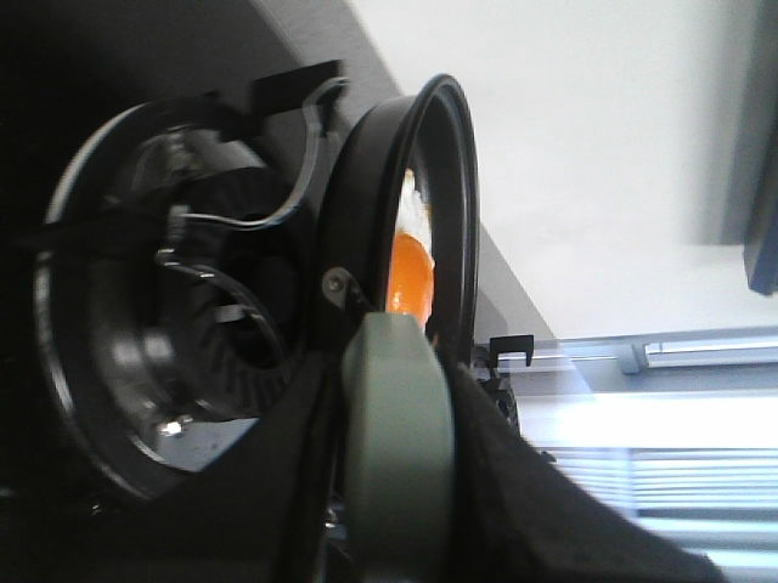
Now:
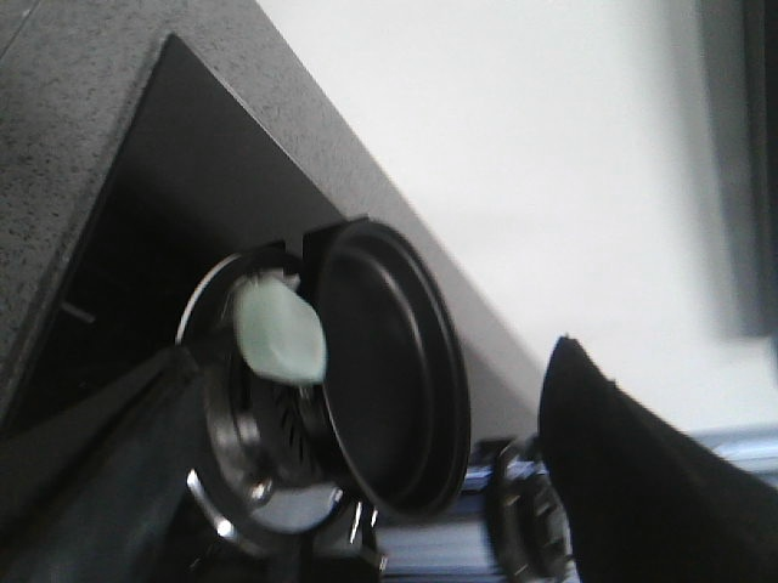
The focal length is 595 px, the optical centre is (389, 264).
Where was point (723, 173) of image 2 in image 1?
[754, 38]
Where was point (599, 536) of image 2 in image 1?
on the gripper
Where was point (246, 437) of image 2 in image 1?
[160, 352]
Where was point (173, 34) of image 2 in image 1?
out of view
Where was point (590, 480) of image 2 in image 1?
on the gripper
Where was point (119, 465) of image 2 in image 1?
on the gripper
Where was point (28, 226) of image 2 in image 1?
out of view
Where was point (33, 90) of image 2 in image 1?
out of view
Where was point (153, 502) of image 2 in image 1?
on the gripper
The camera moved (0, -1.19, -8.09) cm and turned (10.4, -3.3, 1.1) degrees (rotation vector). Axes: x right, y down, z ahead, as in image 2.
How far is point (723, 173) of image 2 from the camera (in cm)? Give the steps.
In image 1: (754, 38)
Lens distortion: small
With the camera's turn undone = (754, 38) rotated by (-10.4, 3.3, -1.1) degrees = (779, 142)
Shift in x = 779 − 723 = 56 px
Pixels from centre = 779 − 389 = 390 px
Depth = (focal length × move right − pixels from centre × move ahead) / shift = (595 × 0 − 390 × (-8.09)) / 56 = (0 − (-3155.1)) / 56 = 3155.1 / 56 = 56.3 cm
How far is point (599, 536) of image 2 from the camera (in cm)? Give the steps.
In image 1: it moves with the camera, so can't triangulate
Depth by eye ≈ 9.1 cm
